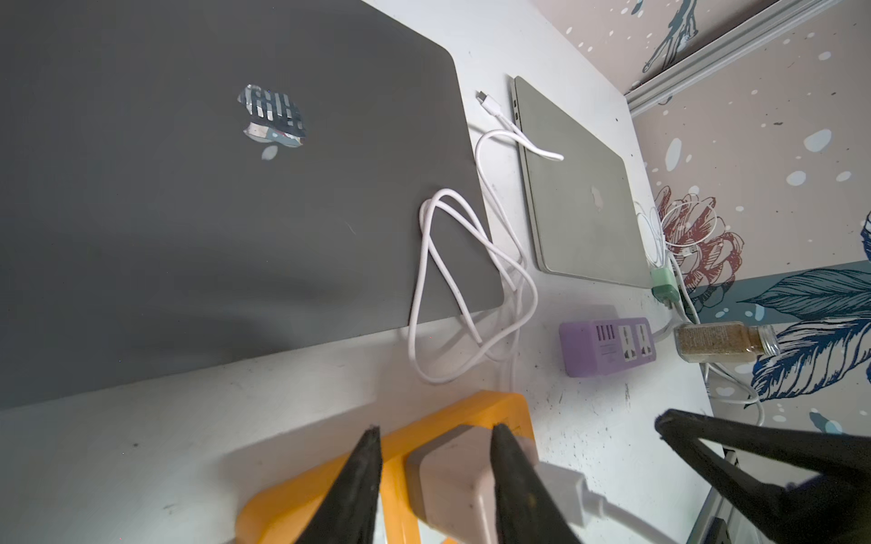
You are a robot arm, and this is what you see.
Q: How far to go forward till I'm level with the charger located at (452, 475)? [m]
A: roughly 0.009 m
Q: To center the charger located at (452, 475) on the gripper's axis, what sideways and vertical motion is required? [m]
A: right: 0.008 m and down: 0.034 m
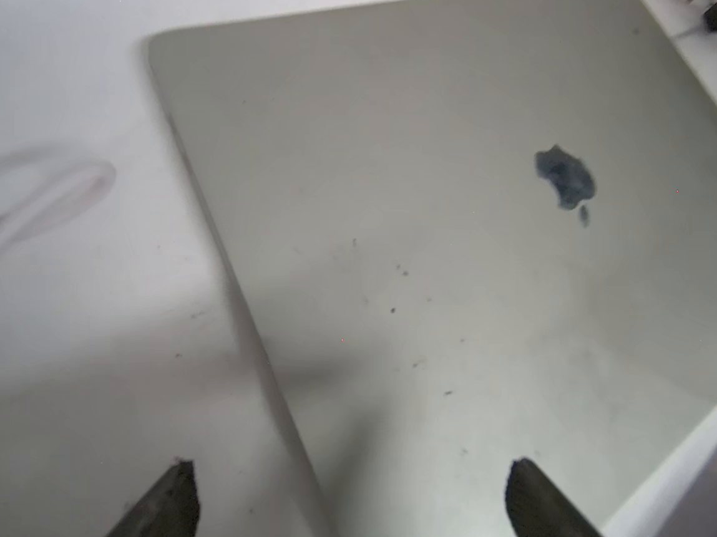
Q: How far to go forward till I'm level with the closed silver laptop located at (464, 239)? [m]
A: roughly 0.082 m
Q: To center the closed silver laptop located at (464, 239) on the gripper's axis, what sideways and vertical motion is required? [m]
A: right: 0.045 m and up: 0.016 m
